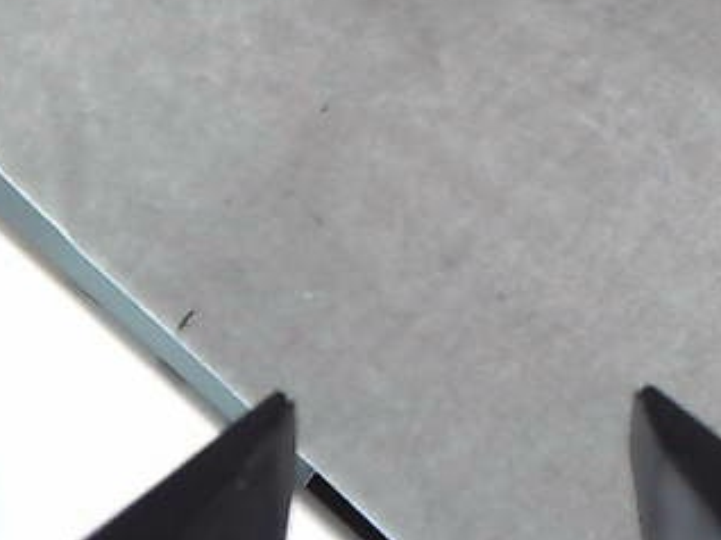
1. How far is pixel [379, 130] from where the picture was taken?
~36.6 cm
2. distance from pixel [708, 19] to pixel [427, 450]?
~16.8 cm
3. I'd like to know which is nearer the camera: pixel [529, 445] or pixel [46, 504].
pixel [529, 445]
